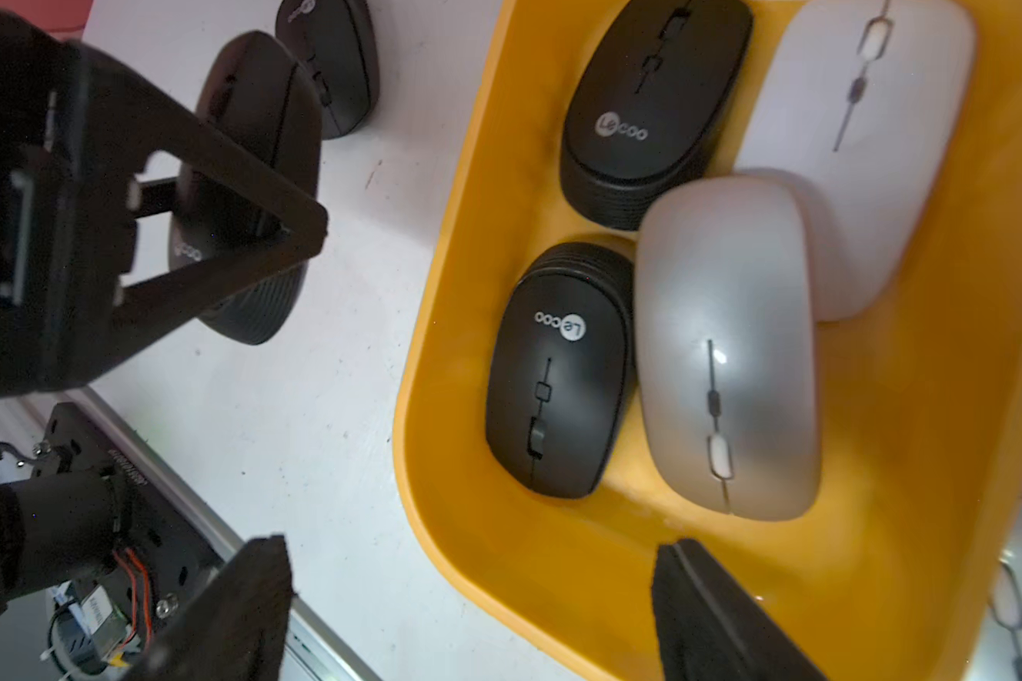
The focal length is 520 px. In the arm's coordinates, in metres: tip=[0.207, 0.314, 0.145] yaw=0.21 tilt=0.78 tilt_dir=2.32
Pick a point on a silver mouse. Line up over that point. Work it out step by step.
Silver mouse: pixel (729, 351)
Going straight down, the gripper lands at: (633, 466)
Gap right in the picture ≈ 0.041 m
Gap up in the picture ≈ 0.041 m
Picture right, in the arm's axes = (cos(yaw), sin(yaw)) = (cos(0.21), sin(0.21)) = (0.978, 0.208)
Picture up, in the arm's axes = (-sin(yaw), cos(yaw)) = (-0.208, 0.978)
Move = gap right × picture right + gap up × picture up = 0.041 × (0.978, 0.208) + 0.041 × (-0.208, 0.978) = (0.032, 0.049) m
New position = tip + move = (0.207, 0.314) + (0.032, 0.049) = (0.239, 0.363) m
Distance to move = √(0.032² + 0.049²) = 0.059 m
Lined up before moving (within 0.02 m)? 0.059 ≥ 0.02, so no
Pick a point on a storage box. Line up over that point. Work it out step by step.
Storage box: pixel (969, 423)
Going straight down, the gripper lands at: (633, 466)
Gap right in the picture ≈ 0.095 m
Gap up in the picture ≈ 0.024 m
Picture right, in the arm's axes = (cos(yaw), sin(yaw)) = (cos(0.21), sin(0.21)) = (0.978, 0.208)
Picture up, in the arm's axes = (-sin(yaw), cos(yaw)) = (-0.208, 0.978)
Move = gap right × picture right + gap up × picture up = 0.095 × (0.978, 0.208) + 0.024 × (-0.208, 0.978) = (0.088, 0.043) m
New position = tip + move = (0.207, 0.314) + (0.088, 0.043) = (0.295, 0.357) m
Distance to move = √(0.088² + 0.043²) = 0.098 m
Lined up before moving (within 0.02 m)? 0.098 ≥ 0.02, so no
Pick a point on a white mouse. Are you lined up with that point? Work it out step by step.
White mouse: pixel (870, 134)
Going straight down, the gripper lands at: (633, 466)
Gap right in the picture ≈ 0.086 m
Gap up in the picture ≈ 0.108 m
Picture right, in the arm's axes = (cos(yaw), sin(yaw)) = (cos(0.21), sin(0.21)) = (0.978, 0.208)
Picture up, in the arm's axes = (-sin(yaw), cos(yaw)) = (-0.208, 0.978)
Move = gap right × picture right + gap up × picture up = 0.086 × (0.978, 0.208) + 0.108 × (-0.208, 0.978) = (0.062, 0.124) m
New position = tip + move = (0.207, 0.314) + (0.062, 0.124) = (0.269, 0.438) m
Distance to move = √(0.062² + 0.124²) = 0.139 m
Lined up (within 0.02 m)? 0.139 ≥ 0.02, so no
